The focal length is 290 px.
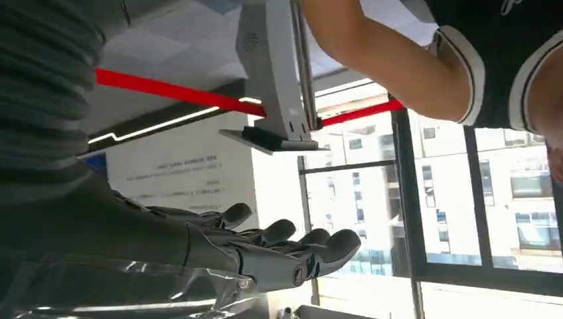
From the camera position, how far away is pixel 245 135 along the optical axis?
124.1 centimetres

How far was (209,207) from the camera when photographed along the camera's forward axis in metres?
3.14
